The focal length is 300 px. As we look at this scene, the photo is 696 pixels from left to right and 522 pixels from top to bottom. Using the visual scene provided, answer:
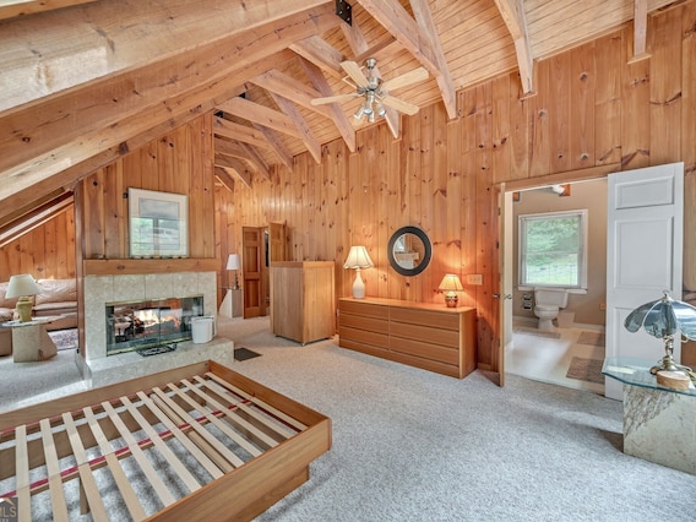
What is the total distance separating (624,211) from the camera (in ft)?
9.39

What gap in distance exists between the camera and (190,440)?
1.68 meters

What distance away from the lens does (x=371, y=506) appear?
5.30 ft

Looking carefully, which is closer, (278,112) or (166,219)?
(166,219)

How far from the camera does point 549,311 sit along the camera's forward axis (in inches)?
218

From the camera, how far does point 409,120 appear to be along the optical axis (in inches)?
170

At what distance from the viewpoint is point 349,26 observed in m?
3.25

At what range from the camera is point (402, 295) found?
14.6 feet

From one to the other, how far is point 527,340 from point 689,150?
3197 millimetres

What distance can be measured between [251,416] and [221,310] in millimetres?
5811

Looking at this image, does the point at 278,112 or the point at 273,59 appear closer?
the point at 273,59

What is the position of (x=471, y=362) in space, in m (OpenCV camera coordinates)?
(1.41, 1.18, 3.61)

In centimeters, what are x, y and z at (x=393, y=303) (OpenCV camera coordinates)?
(60, 57, 411)

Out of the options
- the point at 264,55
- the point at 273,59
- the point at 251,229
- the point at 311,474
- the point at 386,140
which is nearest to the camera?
the point at 311,474

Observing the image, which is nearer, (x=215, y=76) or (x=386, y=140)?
(x=215, y=76)

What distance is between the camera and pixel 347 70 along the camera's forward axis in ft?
8.28

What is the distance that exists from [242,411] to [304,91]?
3814 millimetres

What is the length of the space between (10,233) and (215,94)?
178 inches

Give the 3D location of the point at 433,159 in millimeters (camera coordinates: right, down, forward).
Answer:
(1111, -1344, 4100)

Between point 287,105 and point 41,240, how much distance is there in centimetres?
543

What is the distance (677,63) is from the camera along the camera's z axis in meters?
2.72

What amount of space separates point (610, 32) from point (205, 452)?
4759 mm

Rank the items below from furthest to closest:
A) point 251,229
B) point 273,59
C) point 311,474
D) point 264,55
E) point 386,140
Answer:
point 251,229 > point 386,140 > point 273,59 > point 264,55 > point 311,474
